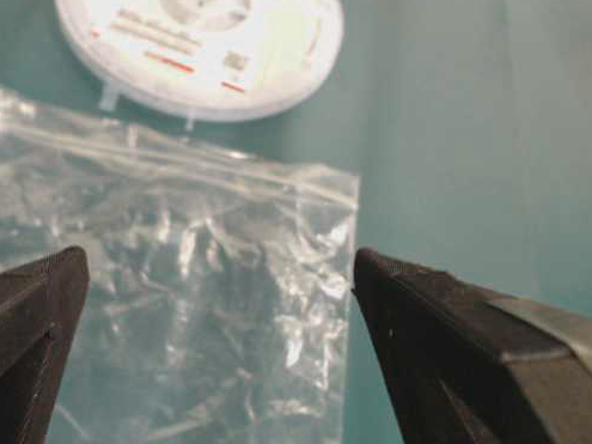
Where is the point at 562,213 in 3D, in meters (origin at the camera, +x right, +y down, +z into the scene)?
(0.158, -0.005, 0.461)

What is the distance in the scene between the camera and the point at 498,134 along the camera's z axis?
1.576 feet

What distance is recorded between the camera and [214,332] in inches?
14.08

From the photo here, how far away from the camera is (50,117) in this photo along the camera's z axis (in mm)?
396

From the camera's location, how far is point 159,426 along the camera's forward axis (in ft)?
1.075

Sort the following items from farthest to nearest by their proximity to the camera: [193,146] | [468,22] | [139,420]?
1. [468,22]
2. [193,146]
3. [139,420]

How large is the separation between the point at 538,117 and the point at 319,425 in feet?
0.860

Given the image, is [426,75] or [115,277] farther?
[426,75]

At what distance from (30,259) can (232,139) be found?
0.427 ft

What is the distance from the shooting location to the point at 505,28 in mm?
537

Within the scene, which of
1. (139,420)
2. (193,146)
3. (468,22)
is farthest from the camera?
(468,22)

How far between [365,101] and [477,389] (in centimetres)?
37.9

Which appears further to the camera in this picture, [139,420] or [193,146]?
[193,146]

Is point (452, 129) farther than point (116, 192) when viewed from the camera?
Yes

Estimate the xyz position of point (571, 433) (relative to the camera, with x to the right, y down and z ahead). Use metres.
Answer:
(0.028, 0.021, 0.078)

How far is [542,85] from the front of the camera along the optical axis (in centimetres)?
51.6

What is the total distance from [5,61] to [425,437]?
35.1 cm

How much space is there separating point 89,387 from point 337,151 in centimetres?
19.5

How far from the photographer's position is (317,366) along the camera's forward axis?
0.363 m

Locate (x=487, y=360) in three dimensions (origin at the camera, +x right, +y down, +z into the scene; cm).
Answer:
(2.3, 1.7, 9.4)

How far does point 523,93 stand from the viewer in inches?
19.92

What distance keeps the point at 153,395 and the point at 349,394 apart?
0.093 meters

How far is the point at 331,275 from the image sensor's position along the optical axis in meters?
0.391
